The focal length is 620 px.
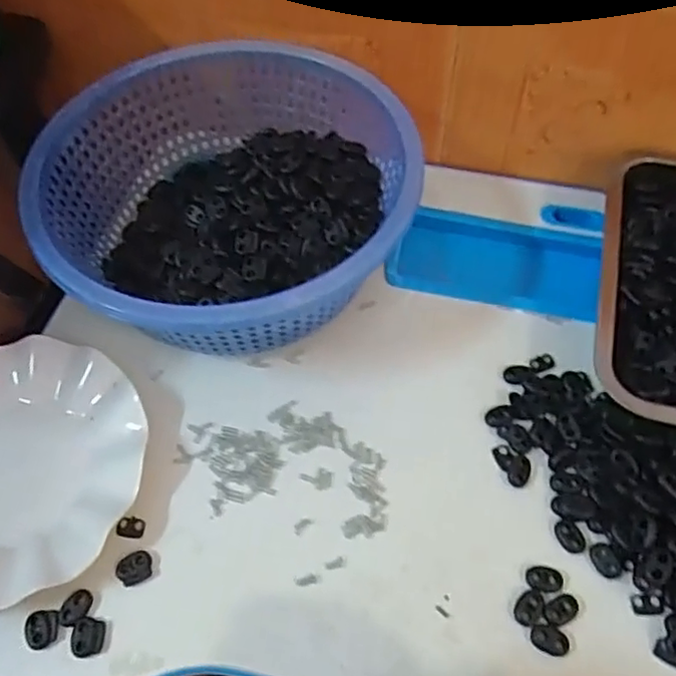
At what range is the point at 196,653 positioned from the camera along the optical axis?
0.369 meters

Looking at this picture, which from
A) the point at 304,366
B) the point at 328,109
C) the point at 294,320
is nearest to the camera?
the point at 294,320

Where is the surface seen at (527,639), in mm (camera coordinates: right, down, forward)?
(110, 176, 364)

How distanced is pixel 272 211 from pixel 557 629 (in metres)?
0.341

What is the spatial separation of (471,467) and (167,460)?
0.208 meters

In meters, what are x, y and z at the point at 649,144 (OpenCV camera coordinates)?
(0.253, -0.157, 0.507)

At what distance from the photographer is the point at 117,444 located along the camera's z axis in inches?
17.01

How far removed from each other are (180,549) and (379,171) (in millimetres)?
314

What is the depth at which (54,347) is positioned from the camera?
46.5 cm

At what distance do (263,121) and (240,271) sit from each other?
0.615 feet

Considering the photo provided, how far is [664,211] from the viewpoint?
1.534 ft

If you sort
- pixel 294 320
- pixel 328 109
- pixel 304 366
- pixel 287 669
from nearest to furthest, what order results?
pixel 287 669, pixel 294 320, pixel 304 366, pixel 328 109

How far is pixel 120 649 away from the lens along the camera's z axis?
14.58 inches

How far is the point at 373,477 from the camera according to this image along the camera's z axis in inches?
16.56

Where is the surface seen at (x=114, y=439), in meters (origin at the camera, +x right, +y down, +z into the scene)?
(-0.155, 0.071, 0.434)

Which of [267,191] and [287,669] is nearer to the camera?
[287,669]

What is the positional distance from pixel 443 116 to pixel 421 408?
264 mm

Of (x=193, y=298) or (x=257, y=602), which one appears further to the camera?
(x=193, y=298)

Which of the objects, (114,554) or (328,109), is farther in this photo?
(328,109)

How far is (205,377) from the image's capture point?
0.470 metres

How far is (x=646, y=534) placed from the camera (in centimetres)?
37.5

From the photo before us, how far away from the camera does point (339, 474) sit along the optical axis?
422mm

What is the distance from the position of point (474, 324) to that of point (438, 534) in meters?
0.166
